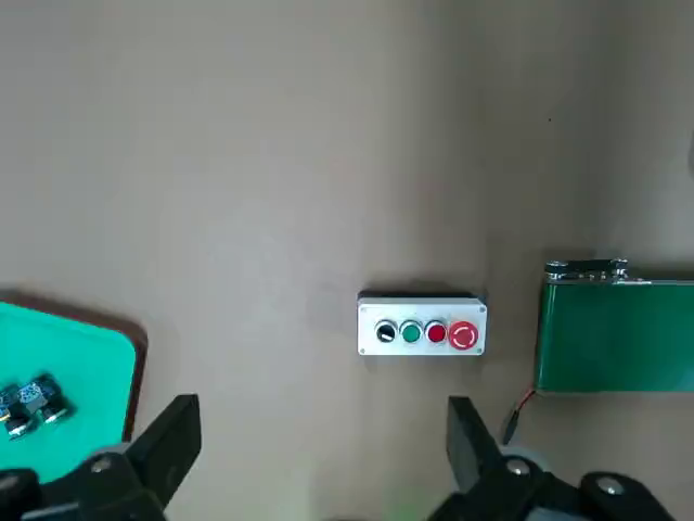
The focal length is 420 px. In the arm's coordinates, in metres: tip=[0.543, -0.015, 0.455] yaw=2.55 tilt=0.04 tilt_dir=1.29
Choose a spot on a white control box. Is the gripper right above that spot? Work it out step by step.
White control box: at (398, 326)
Spot straight below the gripper: (344, 249)
Offset right in the picture: about 0.071 m
Offset up in the picture: about -0.093 m
Picture right, in the arm's axes = (cos(yaw), sin(yaw)) = (cos(2.55), sin(2.55)) = (-0.830, 0.558)
Picture up, in the arm's axes = (-sin(yaw), cos(yaw)) = (-0.558, -0.830)
Move = offset right * picture right + offset up * picture up = 0.071 * (-0.830, 0.558) + (-0.093) * (-0.558, -0.830) = (-0.007, 0.117) m
Goal = tip + move = (0.543, -0.015) + (-0.007, 0.117) = (0.536, 0.102) m
Length of the move = sqrt((-0.007)^2 + 0.117^2) = 0.117 m
Lined up (within 0.02 m)? 0.117 >= 0.02, so no
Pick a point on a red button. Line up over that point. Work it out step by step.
Red button: at (463, 335)
Spot straight below the gripper: (344, 249)
Offset right in the picture: about 0.154 m
Offset up in the picture: about -0.102 m
Picture right, in the arm's axes = (cos(yaw), sin(yaw)) = (cos(2.55), sin(2.55)) = (-0.830, 0.558)
Picture up, in the arm's axes = (-sin(yaw), cos(yaw)) = (-0.558, -0.830)
Move = offset right * picture right + offset up * picture up = 0.154 * (-0.830, 0.558) + (-0.102) * (-0.558, -0.830) = (-0.071, 0.171) m
Goal = tip + move = (0.543, -0.015) + (-0.071, 0.171) = (0.472, 0.156) m
Length of the move = sqrt((-0.071)^2 + 0.171^2) = 0.185 m
Already lined up (within 0.02 m)? 0.185 >= 0.02, so no
